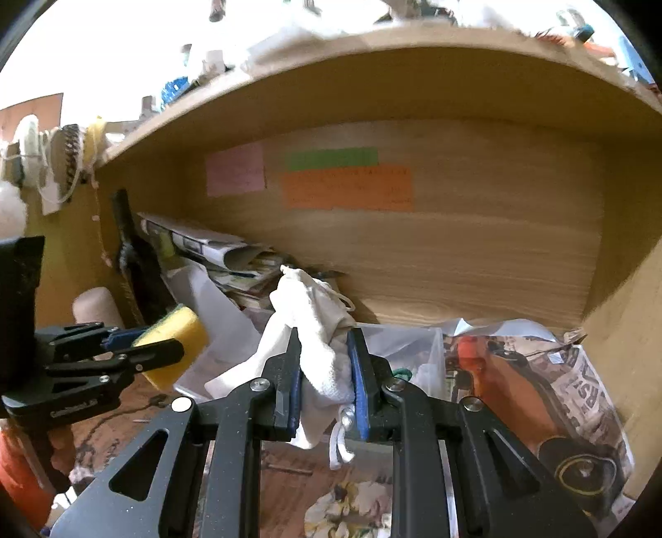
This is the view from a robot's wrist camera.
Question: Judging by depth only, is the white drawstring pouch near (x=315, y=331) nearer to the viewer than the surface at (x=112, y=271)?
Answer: yes

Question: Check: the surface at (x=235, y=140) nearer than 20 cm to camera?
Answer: no

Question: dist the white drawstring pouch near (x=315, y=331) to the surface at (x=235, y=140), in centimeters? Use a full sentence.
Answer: The Euclidean distance from the white drawstring pouch near (x=315, y=331) to the surface at (x=235, y=140) measures 37.7 cm.

